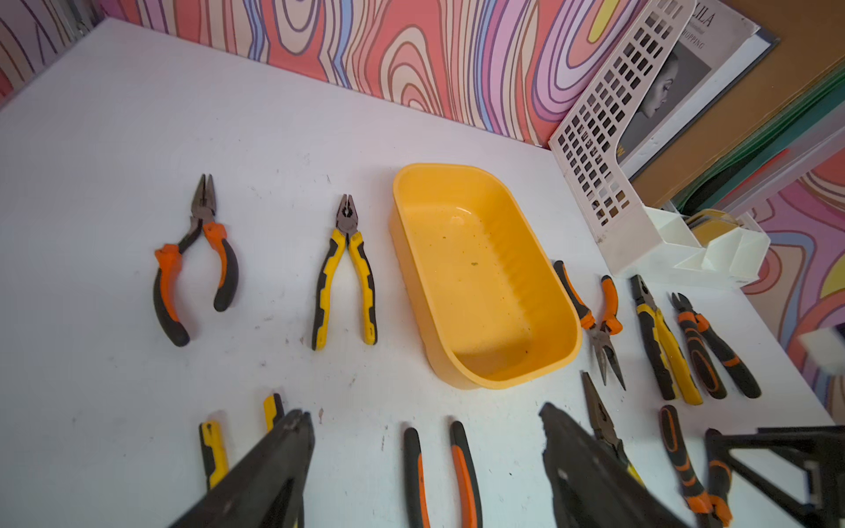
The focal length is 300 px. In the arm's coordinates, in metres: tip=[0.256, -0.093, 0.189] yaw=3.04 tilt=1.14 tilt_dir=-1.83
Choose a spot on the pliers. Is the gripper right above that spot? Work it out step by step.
Pliers: pixel (203, 204)
Going straight down, the gripper lands at: (348, 468)
Offset right in the picture ≈ -0.178 m
Offset up in the picture ≈ 0.206 m
Picture right, in the arm's axes = (cos(yaw), sin(yaw)) = (cos(3.04), sin(3.04)) = (-0.995, 0.101)
Picture up, in the arm's axes = (-sin(yaw), cos(yaw)) = (-0.101, -0.995)
Move = offset right * picture right + offset up * picture up = -0.178 * (-0.995, 0.101) + 0.206 * (-0.101, -0.995) = (0.156, -0.223) m
Goal = tip + move = (0.256, -0.093) + (0.156, -0.223) = (0.412, -0.316) m
Distance to move = sqrt(0.156^2 + (-0.223)^2) = 0.272 m
Lined up (within 0.02 m)? 0.272 >= 0.02, so no
